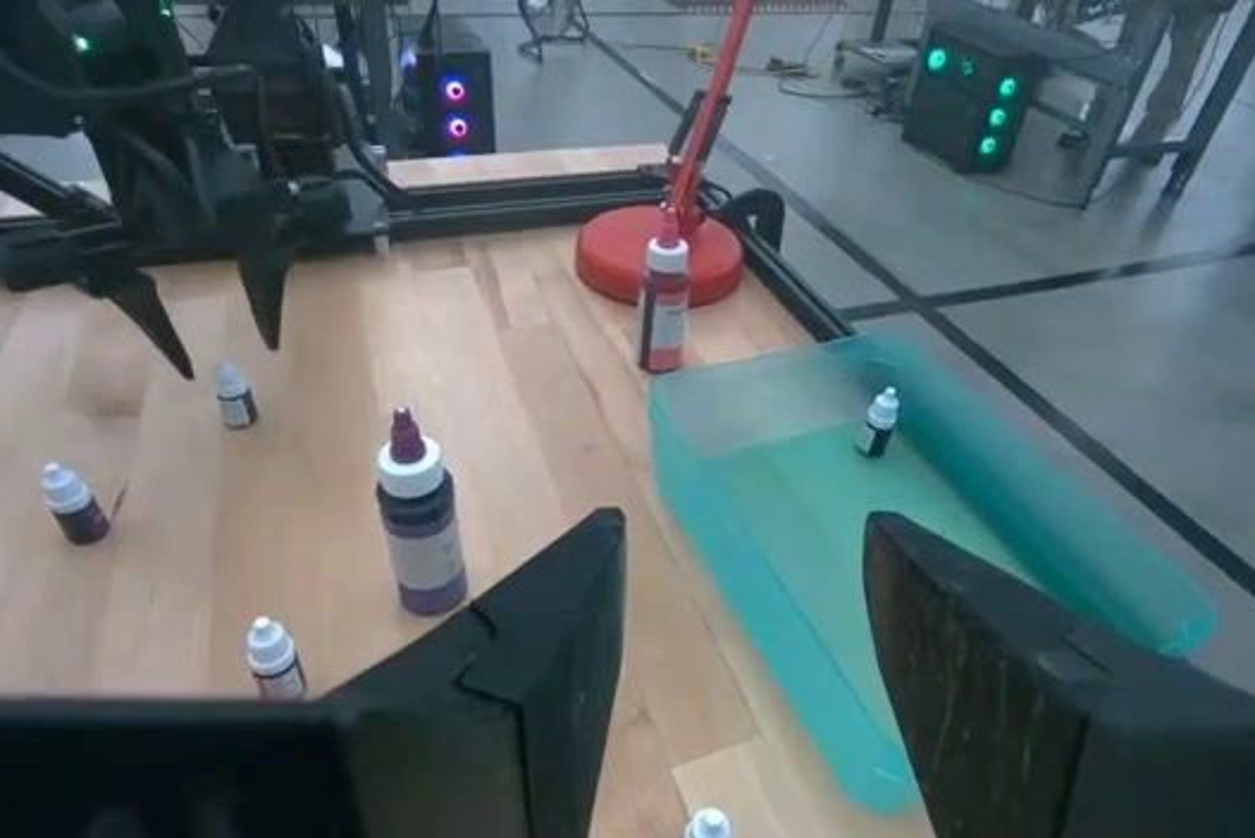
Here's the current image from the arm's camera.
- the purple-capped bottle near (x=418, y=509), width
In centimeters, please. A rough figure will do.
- 3 cm.
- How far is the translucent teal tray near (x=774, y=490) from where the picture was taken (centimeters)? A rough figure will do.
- 49 cm.
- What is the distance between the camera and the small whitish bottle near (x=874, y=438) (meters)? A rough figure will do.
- 0.51 m.
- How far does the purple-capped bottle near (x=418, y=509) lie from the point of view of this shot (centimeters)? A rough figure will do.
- 35 cm.
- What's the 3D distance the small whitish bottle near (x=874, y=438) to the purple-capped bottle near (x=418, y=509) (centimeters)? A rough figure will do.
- 29 cm.
